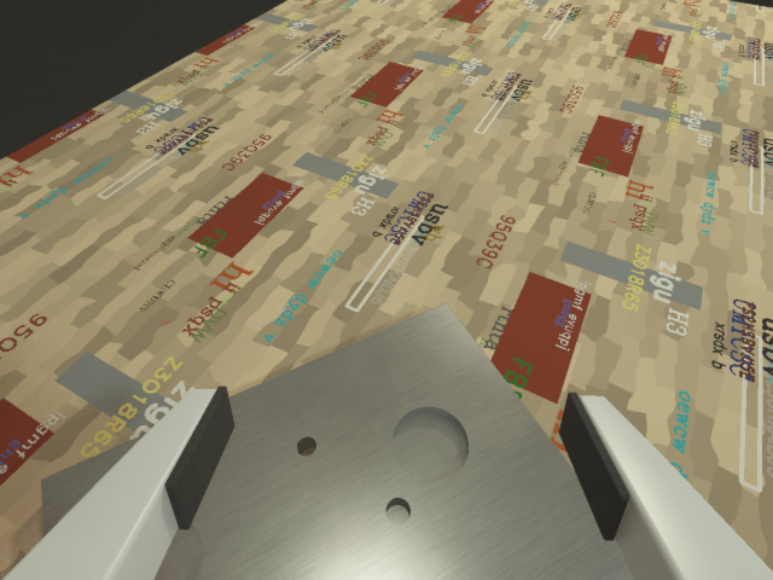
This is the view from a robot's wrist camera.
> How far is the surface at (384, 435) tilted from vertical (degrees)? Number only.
90
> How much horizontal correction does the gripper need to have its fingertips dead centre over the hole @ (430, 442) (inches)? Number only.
1
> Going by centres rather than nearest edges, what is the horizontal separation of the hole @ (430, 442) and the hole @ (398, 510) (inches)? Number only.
1
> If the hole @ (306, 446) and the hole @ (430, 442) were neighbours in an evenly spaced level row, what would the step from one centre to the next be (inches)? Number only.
2
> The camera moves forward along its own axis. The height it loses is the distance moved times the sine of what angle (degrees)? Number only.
51
